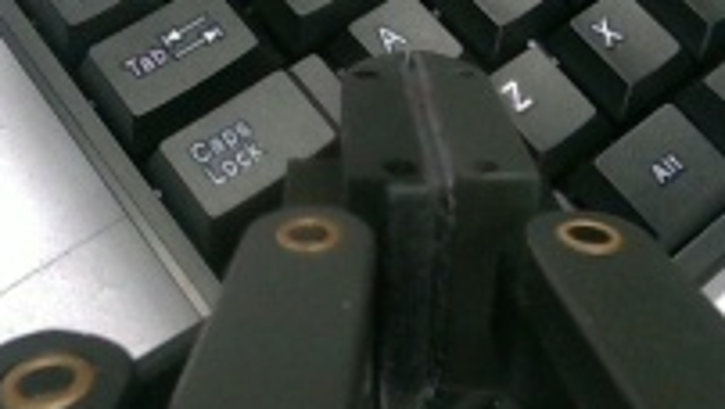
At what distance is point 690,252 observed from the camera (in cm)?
11.2

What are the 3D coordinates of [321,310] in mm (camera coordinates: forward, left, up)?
(65, 3, -9)

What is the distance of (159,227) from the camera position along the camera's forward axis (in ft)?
0.35

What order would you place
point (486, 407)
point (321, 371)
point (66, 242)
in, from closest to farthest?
point (321, 371), point (486, 407), point (66, 242)

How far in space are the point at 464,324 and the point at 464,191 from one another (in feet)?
0.05

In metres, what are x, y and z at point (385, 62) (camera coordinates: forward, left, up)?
(0.102, -0.003, 0.019)

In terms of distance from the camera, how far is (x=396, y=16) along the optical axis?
0.12m

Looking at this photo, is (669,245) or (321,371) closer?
(321,371)

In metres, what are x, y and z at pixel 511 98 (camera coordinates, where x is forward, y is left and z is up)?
(0.114, -0.022, 0.015)

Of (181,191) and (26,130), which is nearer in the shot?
(181,191)

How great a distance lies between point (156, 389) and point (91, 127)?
5.7 cm

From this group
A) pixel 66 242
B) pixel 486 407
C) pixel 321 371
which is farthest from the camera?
pixel 66 242

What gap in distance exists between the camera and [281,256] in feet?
0.24

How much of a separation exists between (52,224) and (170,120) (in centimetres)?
2.9

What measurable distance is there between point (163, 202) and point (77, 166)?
0.087 ft

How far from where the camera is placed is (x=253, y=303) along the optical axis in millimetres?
66

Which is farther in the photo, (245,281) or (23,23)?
(23,23)

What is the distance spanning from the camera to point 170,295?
11.9 centimetres

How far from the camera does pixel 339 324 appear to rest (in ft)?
0.21

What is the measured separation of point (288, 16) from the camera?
0.12 m

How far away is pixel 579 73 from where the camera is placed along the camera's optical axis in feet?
0.40

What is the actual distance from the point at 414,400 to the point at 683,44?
7.4 centimetres

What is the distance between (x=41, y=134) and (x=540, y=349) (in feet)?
0.31
